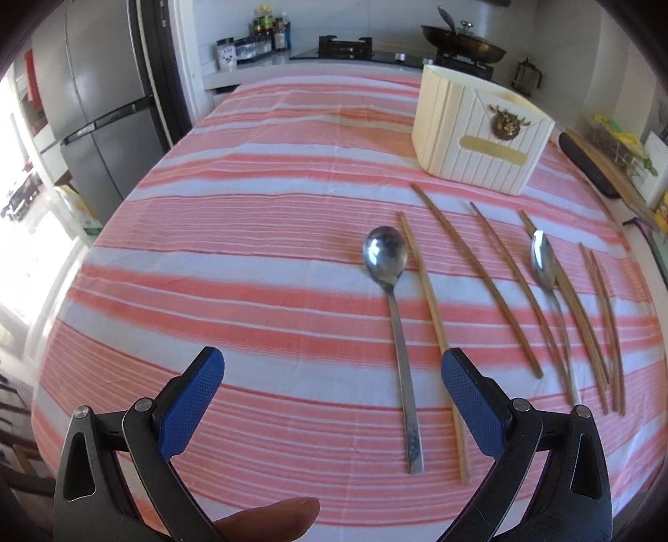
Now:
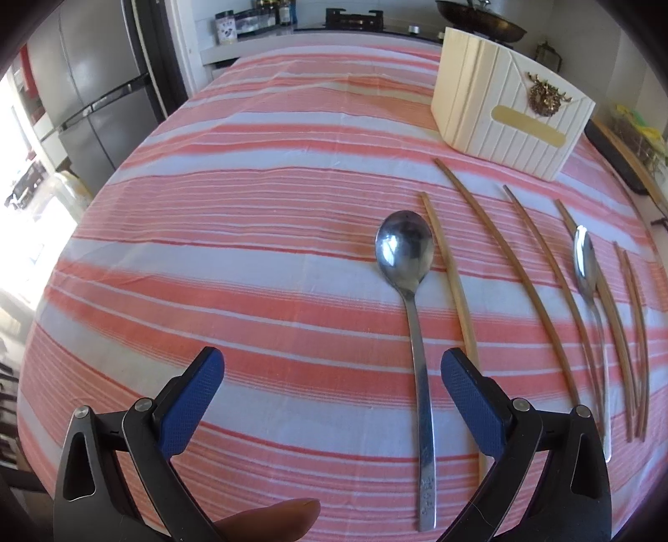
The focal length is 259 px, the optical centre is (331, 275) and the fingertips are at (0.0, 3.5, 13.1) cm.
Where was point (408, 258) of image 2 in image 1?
[387, 261]
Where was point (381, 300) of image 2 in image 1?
[369, 292]
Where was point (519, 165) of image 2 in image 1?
[486, 184]
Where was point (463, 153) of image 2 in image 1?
[437, 176]
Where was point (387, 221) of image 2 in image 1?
[371, 234]
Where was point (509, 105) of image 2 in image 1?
[474, 134]
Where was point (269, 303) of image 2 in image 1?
[285, 295]
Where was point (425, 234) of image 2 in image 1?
[401, 244]
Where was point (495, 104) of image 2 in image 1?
[462, 134]
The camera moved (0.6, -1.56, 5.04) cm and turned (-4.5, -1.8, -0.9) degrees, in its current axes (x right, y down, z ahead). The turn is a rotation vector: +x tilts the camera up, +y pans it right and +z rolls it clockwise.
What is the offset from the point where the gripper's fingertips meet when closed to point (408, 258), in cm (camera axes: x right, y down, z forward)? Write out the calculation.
Match in image 1: (387, 261)
Lens distortion: small
Without the rotation = (387, 261) rotated by (4.5, 1.8, 0.9) degrees = (396, 241)
Shift in y = 241 - 258 = -17 px
Pixels from centre = 241 - 275 = -34 px
Depth = (focal length * move down - pixels from centre * move ahead) / shift = (259 * (-1.56) - (-34) * 5.04) / (-17) = (-404.04 - (-171.36)) / (-17) = -232.68 / (-17) = 13.7 cm
Right of the camera = (x - centre x) * depth / focal length = (408 - 331) * 13.7 / 259 = 4.1 cm
Down from the camera = (y - centre y) * depth / focal length = (258 - 275) * 13.7 / 259 = -0.9 cm
From the fingertips = (right, down, depth) - fingertips = (4.1, -0.9, 13.7) - (0.0, 3.5, 13.1) = (4.1, -4.4, 0.6) cm
Between the fingers? no
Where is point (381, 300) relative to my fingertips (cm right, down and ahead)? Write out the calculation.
Match in image 1: (369, 292)
Lens distortion: small
Without the rotation = (369, 292) rotated by (4.5, 1.8, 0.9) degrees = (377, 272)
Shift in y = 272 - 300 = -28 px
Pixels from centre = 272 - 275 = -3 px
Depth = (focal length * move down - pixels from centre * move ahead) / shift = (259 * (-1.56) - (-3) * 5.04) / (-28) = (-404.04 - (-15.12)) / (-28) = -388.92 / (-28) = 13.9 cm
Right of the camera = (x - centre x) * depth / focal length = (381 - 331) * 13.9 / 259 = 2.7 cm
Down from the camera = (y - centre y) * depth / focal length = (300 - 275) * 13.9 / 259 = 1.3 cm
From the fingertips = (right, down, depth) - fingertips = (2.7, 1.3, 13.9) - (0.0, 3.5, 13.1) = (2.7, -2.2, 0.8) cm
Between the fingers? no
